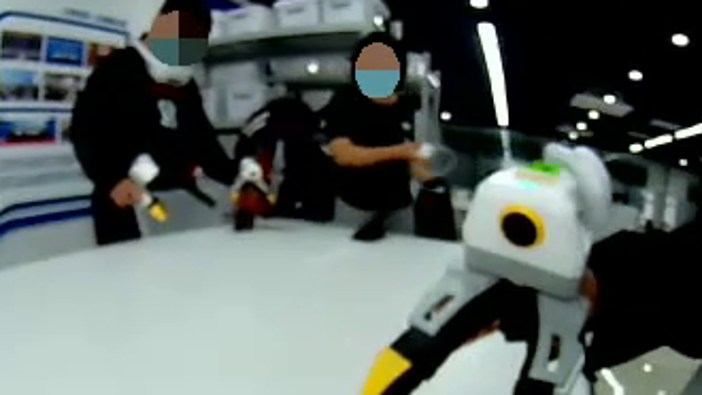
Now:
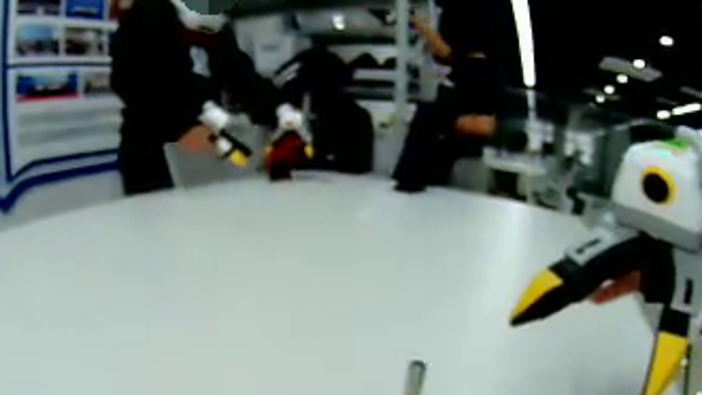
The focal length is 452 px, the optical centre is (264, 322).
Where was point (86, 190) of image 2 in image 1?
[60, 235]
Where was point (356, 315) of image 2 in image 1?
[281, 365]
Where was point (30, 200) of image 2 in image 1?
[8, 243]
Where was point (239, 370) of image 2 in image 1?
out of view
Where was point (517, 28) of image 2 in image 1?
[489, 69]
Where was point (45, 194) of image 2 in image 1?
[22, 238]
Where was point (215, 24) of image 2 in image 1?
[183, 77]
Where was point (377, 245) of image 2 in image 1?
[319, 297]
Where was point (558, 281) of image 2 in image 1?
moved
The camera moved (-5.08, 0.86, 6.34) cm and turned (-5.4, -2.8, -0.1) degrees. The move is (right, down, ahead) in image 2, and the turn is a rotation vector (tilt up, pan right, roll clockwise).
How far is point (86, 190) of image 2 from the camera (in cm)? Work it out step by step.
In image 1: (60, 235)
Lens distortion: too large to triangulate
Depth ~ 224.7 cm
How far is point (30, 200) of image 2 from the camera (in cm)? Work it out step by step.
In image 1: (8, 243)
Lens distortion: too large to triangulate
Depth ~ 197.7 cm
